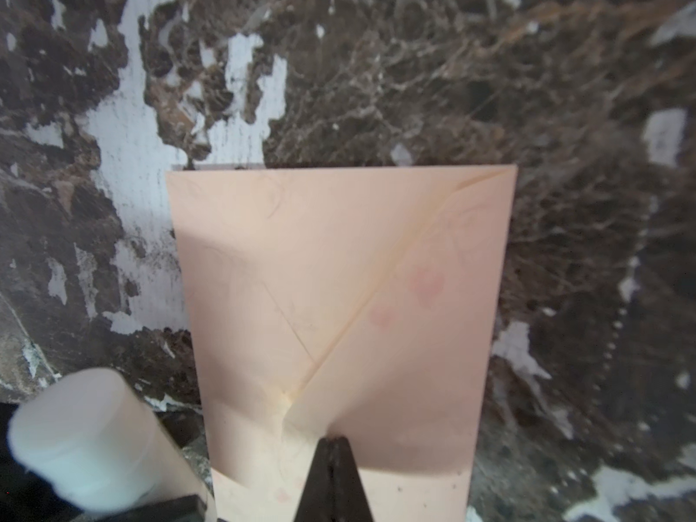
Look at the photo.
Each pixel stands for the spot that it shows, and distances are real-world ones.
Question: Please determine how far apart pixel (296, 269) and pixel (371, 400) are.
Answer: 5.0 centimeters

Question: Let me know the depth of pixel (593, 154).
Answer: I'd estimate 7.2 centimeters.

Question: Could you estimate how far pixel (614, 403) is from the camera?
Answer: Depth: 8.3 centimeters.

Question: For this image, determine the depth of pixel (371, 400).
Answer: Roughly 10.2 centimeters.

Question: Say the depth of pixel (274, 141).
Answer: It's 9.2 centimeters away.

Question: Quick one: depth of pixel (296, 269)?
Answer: Pixel (296, 269) sits about 9.8 centimeters away.

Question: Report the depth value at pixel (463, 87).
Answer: It's roughly 7.5 centimeters from the lens.

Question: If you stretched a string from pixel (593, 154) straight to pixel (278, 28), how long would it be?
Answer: roughly 8.8 centimeters

